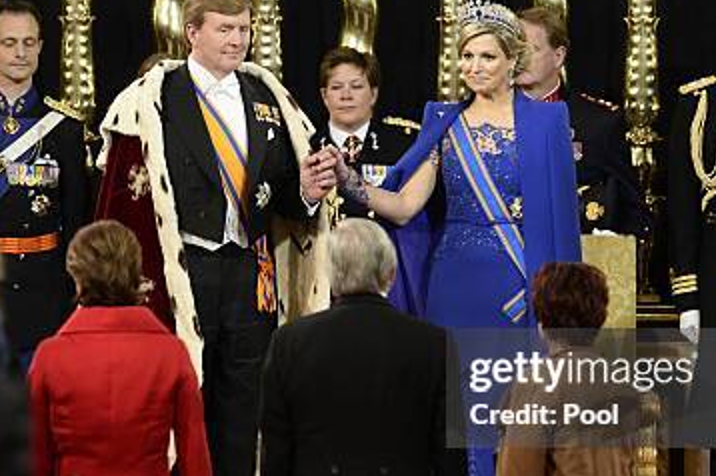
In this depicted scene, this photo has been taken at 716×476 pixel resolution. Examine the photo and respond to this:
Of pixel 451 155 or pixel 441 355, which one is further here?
pixel 451 155

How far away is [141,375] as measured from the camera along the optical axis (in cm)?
1339

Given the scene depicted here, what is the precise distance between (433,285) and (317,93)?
19.2 ft

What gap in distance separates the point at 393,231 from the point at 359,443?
4.10 meters

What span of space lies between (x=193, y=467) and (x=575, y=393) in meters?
1.28

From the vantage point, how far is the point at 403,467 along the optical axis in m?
12.8

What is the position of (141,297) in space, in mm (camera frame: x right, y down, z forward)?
(-539, 146, 13678)

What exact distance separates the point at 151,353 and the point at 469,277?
126 inches

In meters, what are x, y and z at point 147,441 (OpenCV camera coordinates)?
(-0.52, 0.50, 13.47)

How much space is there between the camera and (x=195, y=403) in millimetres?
13585

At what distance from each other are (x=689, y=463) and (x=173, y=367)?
18.5 feet

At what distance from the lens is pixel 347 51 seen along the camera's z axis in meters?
19.7

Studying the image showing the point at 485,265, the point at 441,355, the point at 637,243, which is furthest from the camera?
the point at 637,243

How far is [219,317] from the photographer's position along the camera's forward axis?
16.6 metres

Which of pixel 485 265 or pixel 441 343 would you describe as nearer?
pixel 441 343

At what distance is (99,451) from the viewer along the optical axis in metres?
13.4

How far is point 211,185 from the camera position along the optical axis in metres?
16.7

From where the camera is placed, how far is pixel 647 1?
70.1ft

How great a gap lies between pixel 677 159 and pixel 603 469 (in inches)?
283

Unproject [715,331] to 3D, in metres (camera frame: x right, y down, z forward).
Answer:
(1.28, 0.33, 19.78)

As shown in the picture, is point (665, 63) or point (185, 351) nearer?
point (185, 351)

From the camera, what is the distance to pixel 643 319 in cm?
2024

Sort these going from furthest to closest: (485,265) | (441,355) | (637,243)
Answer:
(637,243) > (485,265) > (441,355)
